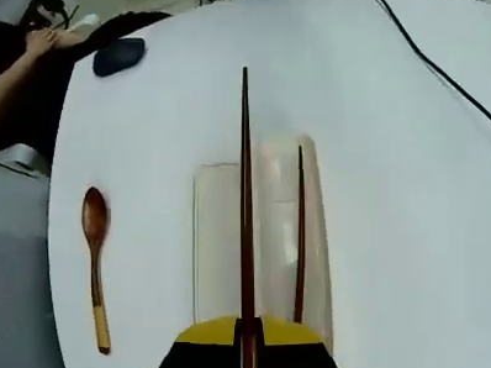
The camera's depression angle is 68 deg.
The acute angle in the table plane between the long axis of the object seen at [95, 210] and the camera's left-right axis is 86 deg.
